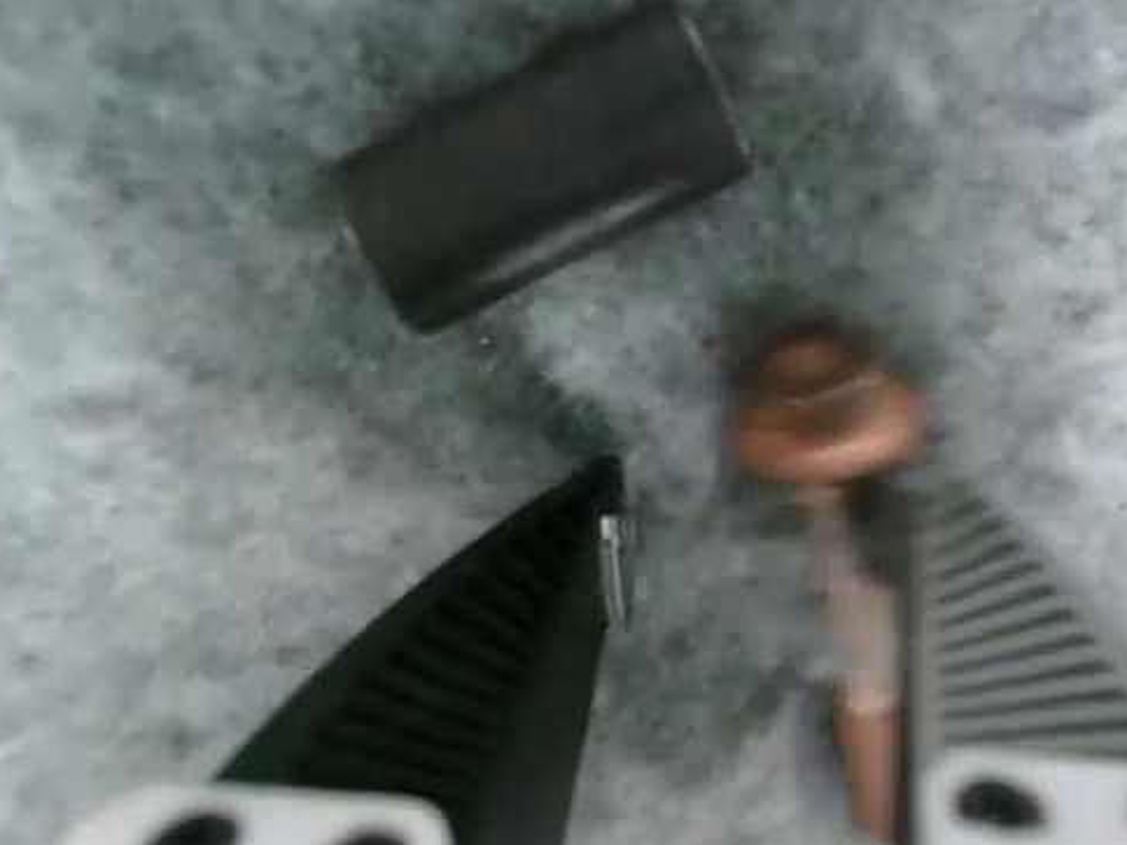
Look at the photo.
### Please, the length of the loose black sleeve? (Unit: inches)
Somewhere around 1.3 inches.

### Quick check: width of the loose black sleeve? (Unit: inches)
Somewhere near 0.7 inches.

### Please estimate how far the loose black sleeve at column 540, row 159 lies from the copper bolt at column 836, row 477. (Unit: inches)
Somewhere around 1.8 inches.

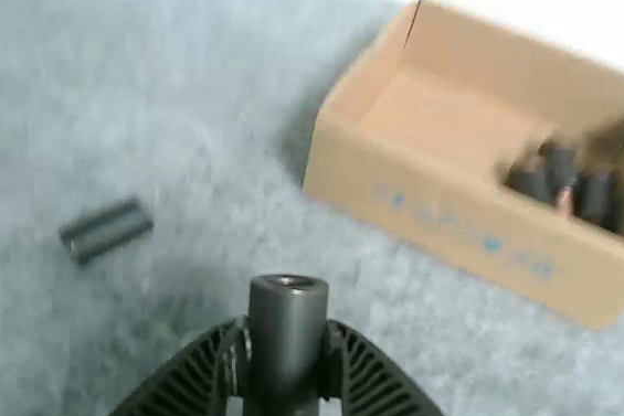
### Please, the length of the loose dark sleeve? (Unit: inches)
Somewhere around 1.3 inches.

### Quick check: width of the loose dark sleeve? (Unit: inches)
Somewhere near 0.7 inches.

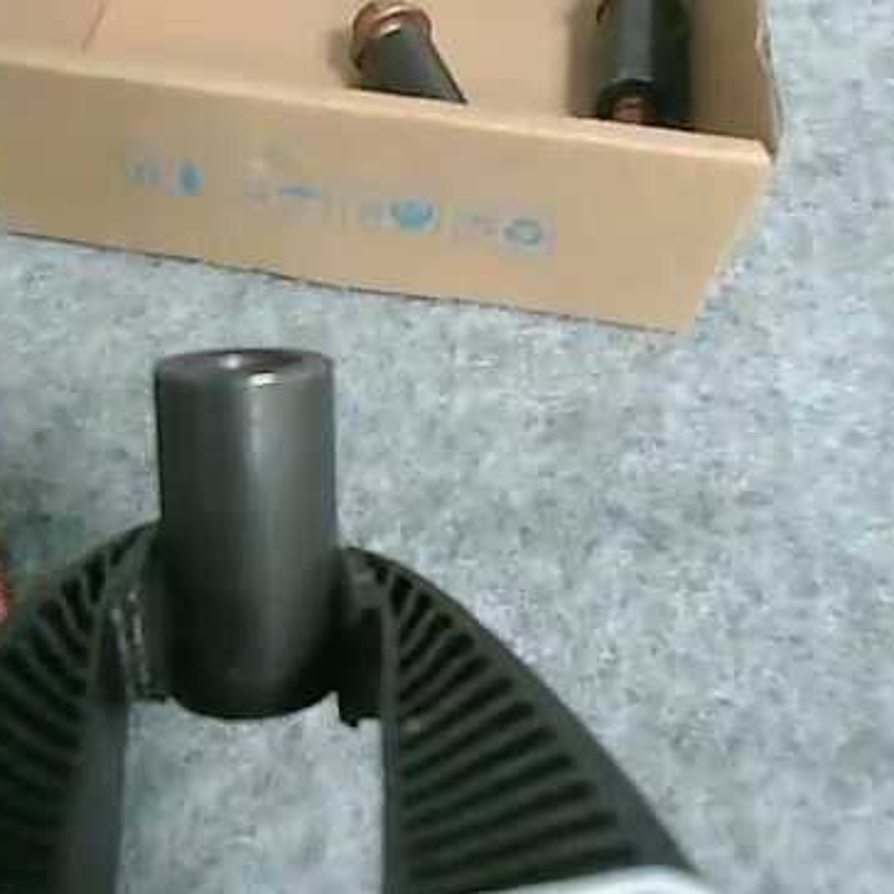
### Please, the length of the bare sleeve? (Unit: inches)
Somewhere around 1.5 inches.

### Quick check: width of the bare sleeve? (Unit: inches)
Somewhere near 0.7 inches.

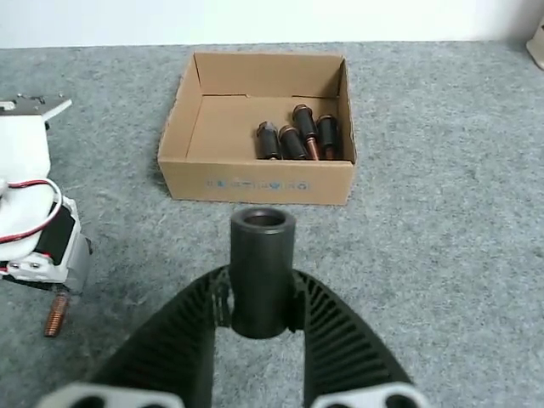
### Please, the length of the black sleeve? (Unit: inches)
Somewhere around 1.5 inches.

### Quick check: width of the black sleeve? (Unit: inches)
Somewhere near 0.7 inches.

